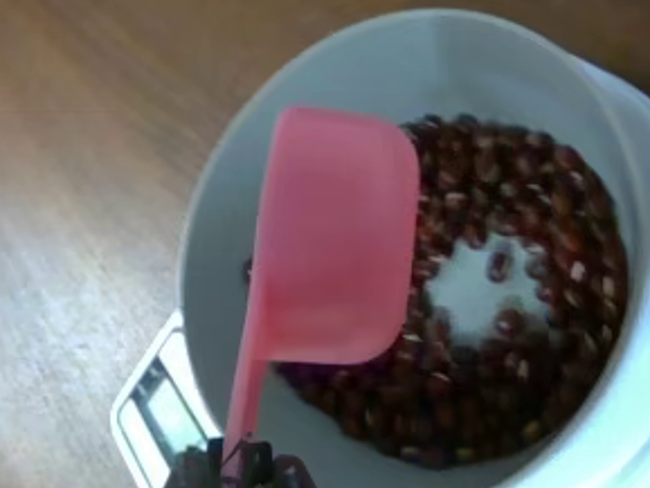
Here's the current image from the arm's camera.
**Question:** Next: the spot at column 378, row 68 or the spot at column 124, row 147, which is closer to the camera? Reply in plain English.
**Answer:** It's the spot at column 378, row 68.

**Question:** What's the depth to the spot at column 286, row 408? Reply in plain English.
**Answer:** Around 20.2 centimeters.

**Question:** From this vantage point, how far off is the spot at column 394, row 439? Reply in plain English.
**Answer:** 19.8 centimeters, roughly.

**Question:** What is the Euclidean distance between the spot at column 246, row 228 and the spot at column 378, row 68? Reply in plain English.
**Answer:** Around 6.1 centimeters, point to point.

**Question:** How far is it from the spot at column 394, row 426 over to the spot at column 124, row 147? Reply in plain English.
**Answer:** About 22.8 centimeters.

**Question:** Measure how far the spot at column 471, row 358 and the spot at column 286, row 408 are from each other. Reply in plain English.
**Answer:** About 5.1 centimeters.

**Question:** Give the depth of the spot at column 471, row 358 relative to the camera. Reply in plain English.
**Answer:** I'd estimate 19.7 centimeters.

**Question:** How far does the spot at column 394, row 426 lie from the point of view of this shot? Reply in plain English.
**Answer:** 20.0 centimeters.

